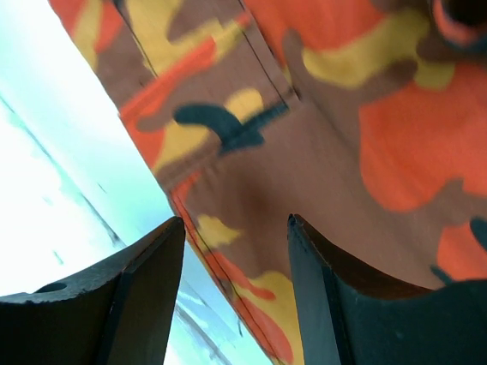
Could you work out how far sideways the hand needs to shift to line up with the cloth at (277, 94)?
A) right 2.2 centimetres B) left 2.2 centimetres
A)
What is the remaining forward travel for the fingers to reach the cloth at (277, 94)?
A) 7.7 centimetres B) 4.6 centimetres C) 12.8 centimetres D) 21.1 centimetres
A)
